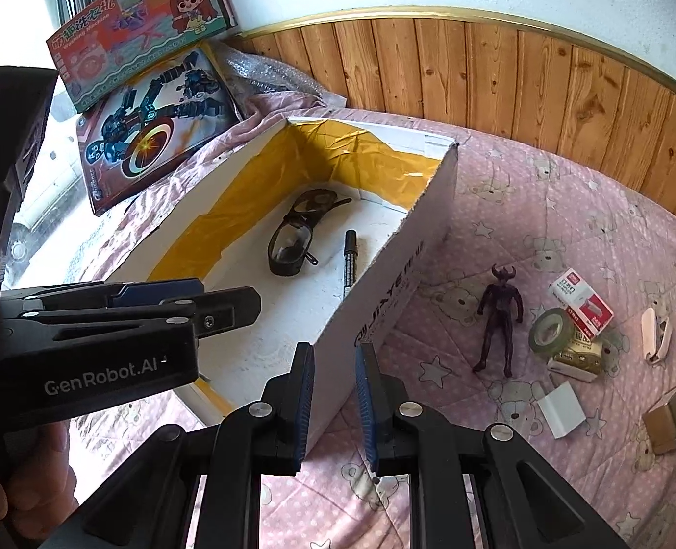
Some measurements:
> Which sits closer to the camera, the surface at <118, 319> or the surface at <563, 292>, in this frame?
the surface at <118, 319>
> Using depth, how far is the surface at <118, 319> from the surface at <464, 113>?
58.9 centimetres
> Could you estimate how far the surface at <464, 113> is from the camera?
46.9 centimetres
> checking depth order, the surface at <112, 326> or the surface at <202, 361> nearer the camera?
the surface at <112, 326>
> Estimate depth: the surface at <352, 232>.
35.0 centimetres
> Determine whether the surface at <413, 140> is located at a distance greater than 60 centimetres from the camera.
no
